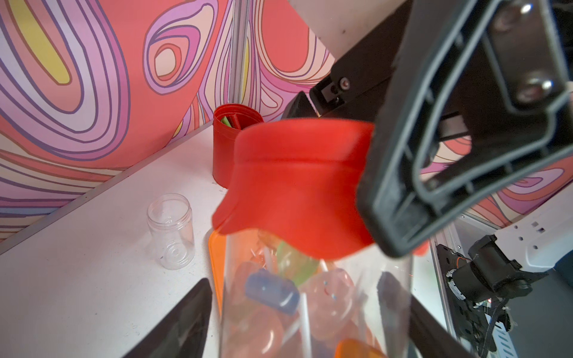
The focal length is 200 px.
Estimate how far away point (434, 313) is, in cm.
38.8
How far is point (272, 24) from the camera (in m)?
0.592
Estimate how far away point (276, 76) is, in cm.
66.9
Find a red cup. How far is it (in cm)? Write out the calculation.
Position in the image: (241, 116)
Edge pixels: (213, 163), (244, 105)
Apparent span = √((244 − 213)² + (163 − 105)²) = 66 px
Real span ≈ 14.4 cm
Distance = focal length × real span ÷ apparent span = 200 × 14.4 ÷ 66 = 43.6 cm
